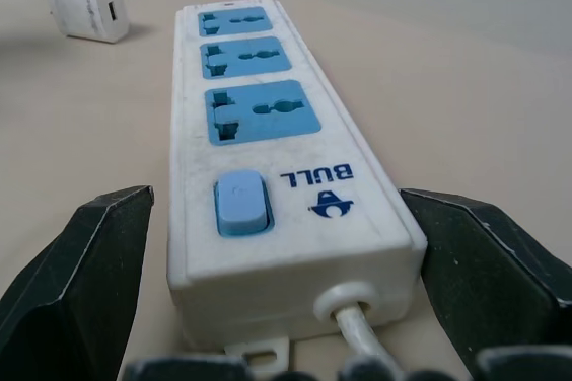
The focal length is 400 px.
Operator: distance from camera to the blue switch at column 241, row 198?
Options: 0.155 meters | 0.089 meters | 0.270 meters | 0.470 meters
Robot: 0.089 meters
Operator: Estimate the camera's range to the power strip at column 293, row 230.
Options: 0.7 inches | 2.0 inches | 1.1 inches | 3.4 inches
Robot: 3.4 inches
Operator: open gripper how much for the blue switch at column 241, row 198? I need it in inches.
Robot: 0.4 inches
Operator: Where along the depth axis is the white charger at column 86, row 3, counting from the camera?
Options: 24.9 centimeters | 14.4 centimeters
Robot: 24.9 centimeters
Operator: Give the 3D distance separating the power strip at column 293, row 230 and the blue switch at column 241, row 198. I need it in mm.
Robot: 13 millimeters
